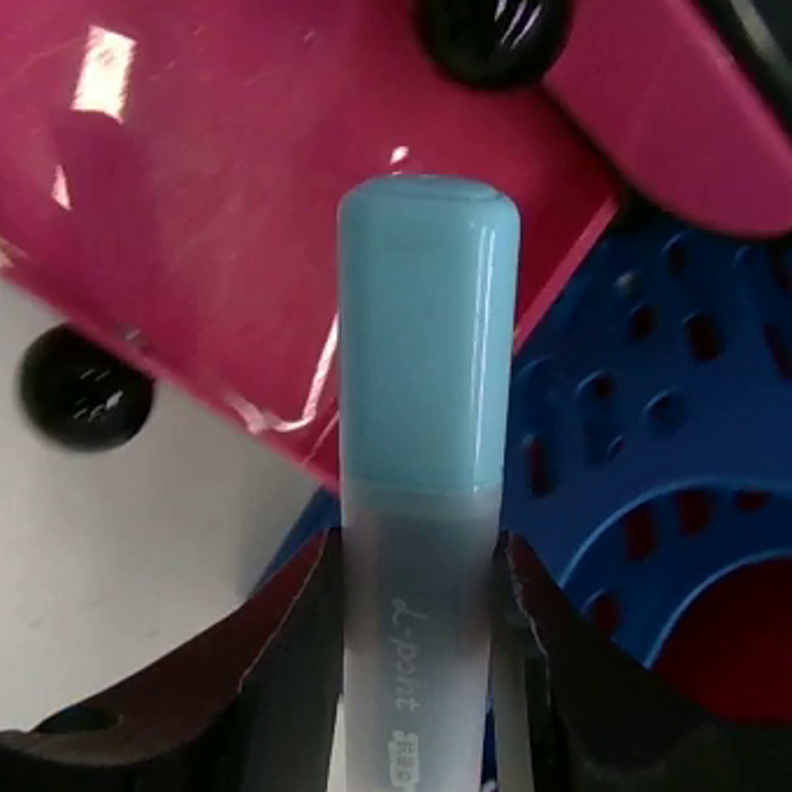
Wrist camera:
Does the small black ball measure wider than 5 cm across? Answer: nope
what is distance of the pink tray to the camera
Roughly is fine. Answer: about 22 cm
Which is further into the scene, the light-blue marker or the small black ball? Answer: the small black ball
